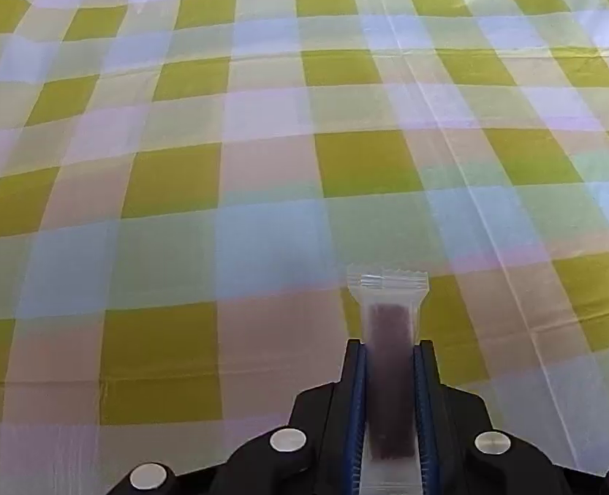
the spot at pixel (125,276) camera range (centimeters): 21.4
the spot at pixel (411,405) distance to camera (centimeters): 11.7
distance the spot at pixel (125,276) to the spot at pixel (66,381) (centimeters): 6.1
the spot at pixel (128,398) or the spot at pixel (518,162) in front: spot at pixel (128,398)
